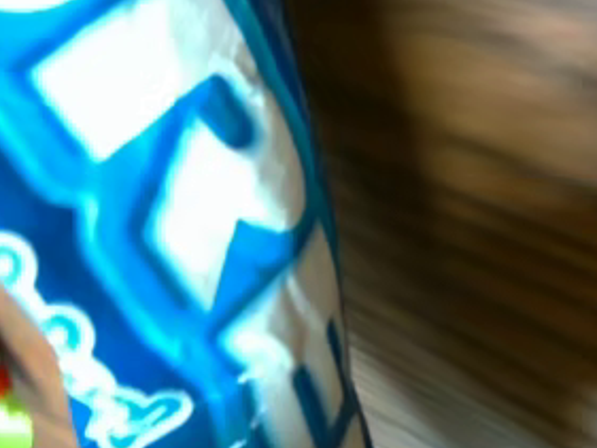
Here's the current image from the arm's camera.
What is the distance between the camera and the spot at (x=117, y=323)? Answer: 57 millimetres
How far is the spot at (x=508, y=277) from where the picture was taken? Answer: 88 millimetres
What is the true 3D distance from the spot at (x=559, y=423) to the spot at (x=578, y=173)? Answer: 38 millimetres
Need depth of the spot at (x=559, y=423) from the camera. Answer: 94 millimetres
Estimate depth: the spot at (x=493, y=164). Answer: 81 millimetres
